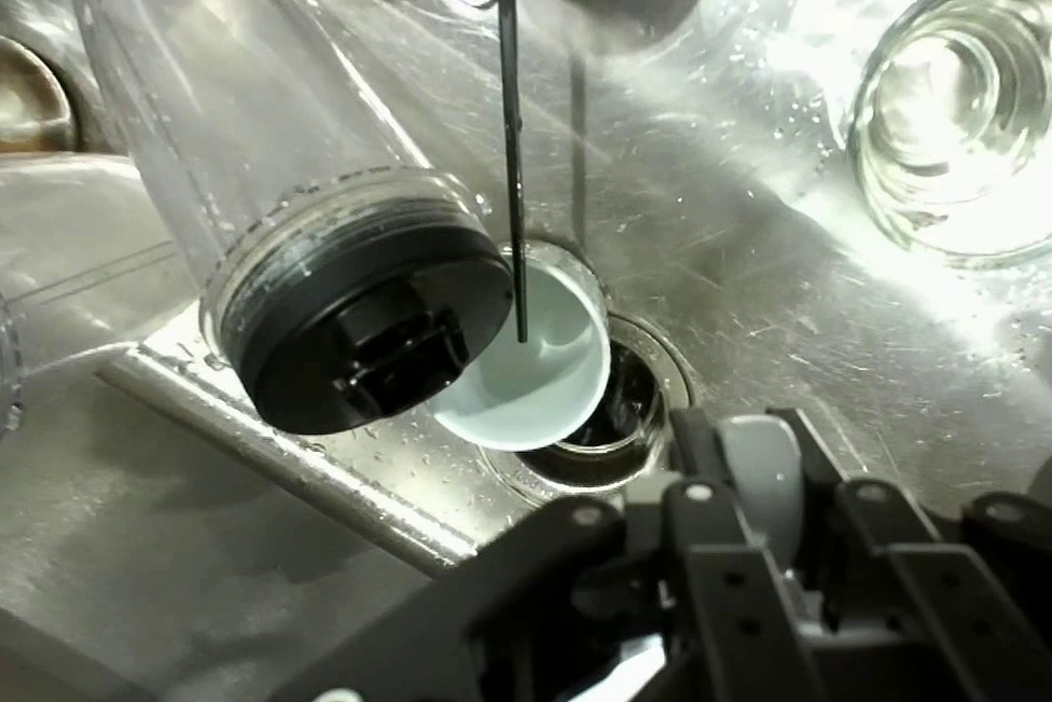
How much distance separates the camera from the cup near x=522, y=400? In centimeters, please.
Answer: About 38 centimeters
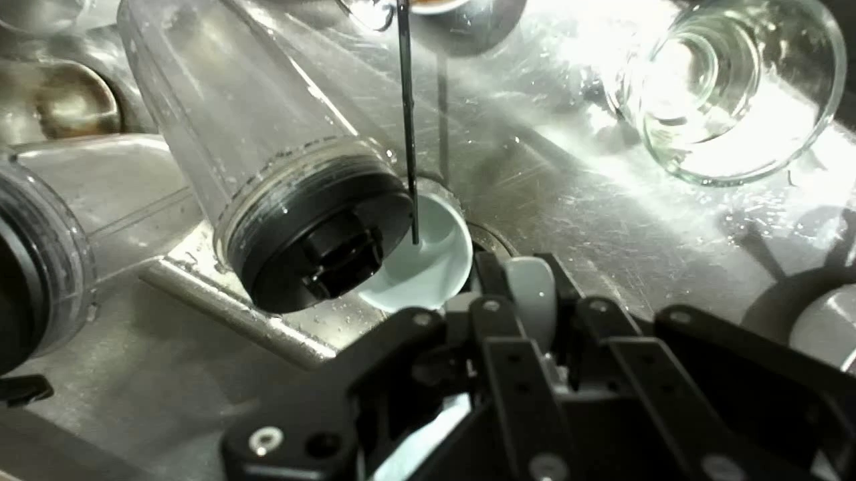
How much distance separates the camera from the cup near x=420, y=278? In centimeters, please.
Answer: About 36 centimeters
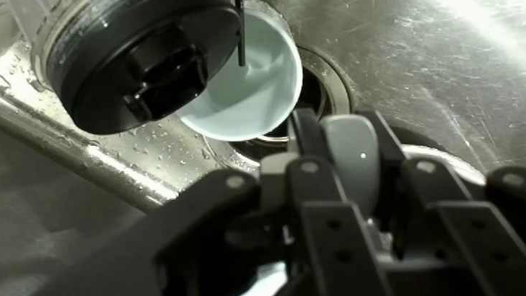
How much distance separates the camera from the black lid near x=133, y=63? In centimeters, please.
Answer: About 22 centimeters
